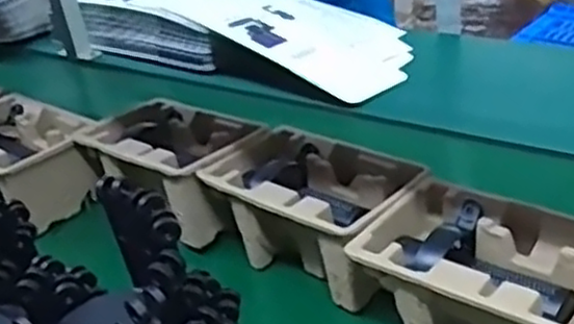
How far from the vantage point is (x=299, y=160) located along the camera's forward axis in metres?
0.866

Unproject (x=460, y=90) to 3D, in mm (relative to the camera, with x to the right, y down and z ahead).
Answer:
(286, -119, 1238)

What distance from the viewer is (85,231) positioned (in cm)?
105.4

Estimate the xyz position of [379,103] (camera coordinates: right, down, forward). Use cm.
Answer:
(14.5, -9.2, 118.7)

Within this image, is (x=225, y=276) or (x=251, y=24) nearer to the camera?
(x=225, y=276)

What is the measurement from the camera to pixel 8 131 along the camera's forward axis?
109.4cm

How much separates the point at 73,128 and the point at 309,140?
33.6 centimetres

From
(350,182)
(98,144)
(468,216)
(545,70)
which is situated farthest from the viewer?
(545,70)

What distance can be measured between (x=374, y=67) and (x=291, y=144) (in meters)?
0.427

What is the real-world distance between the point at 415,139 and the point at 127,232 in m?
0.656

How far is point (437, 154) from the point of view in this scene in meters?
1.193

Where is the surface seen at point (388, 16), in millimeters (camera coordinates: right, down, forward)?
(265, -380, 1965)

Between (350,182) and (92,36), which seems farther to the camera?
(92,36)

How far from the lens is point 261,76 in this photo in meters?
1.338

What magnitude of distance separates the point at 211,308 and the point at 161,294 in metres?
0.053

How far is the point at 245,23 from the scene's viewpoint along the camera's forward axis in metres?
1.373

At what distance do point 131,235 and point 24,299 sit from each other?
9.6cm

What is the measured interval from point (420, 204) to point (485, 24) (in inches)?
60.55

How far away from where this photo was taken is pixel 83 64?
1.587m

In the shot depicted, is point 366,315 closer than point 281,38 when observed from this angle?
Yes

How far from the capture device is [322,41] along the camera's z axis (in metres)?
1.328

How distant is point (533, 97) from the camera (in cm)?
123.0

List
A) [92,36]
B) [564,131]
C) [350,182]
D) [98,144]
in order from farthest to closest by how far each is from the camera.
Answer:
[92,36] → [564,131] → [98,144] → [350,182]
